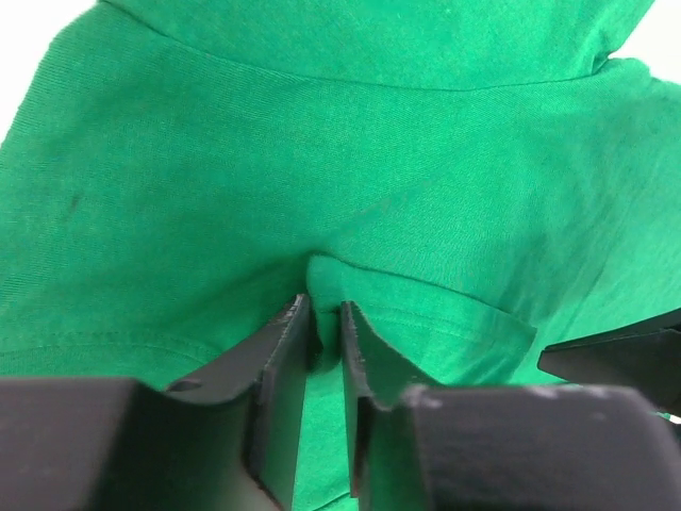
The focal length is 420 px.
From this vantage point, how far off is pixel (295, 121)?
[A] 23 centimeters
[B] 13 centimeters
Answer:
[B] 13 centimeters
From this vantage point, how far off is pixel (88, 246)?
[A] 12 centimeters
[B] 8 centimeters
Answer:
[A] 12 centimeters
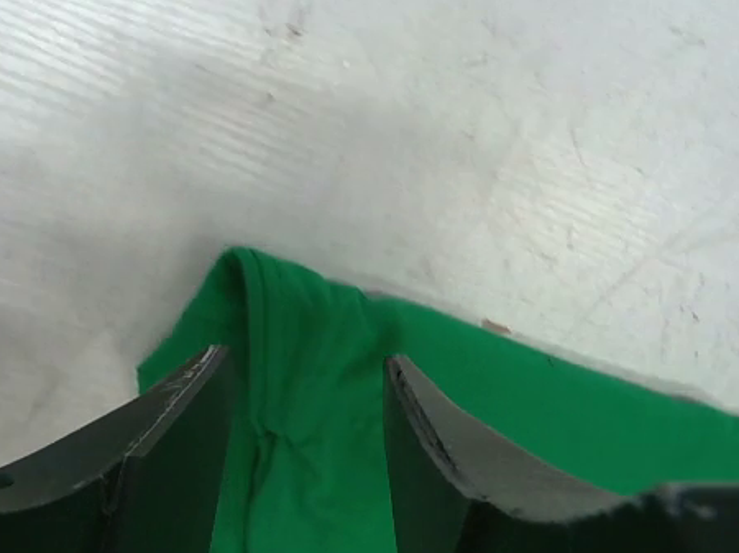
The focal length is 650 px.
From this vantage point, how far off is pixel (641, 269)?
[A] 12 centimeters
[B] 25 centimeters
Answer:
[B] 25 centimeters
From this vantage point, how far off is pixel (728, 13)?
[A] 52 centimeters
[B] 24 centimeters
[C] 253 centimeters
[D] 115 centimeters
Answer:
[B] 24 centimeters
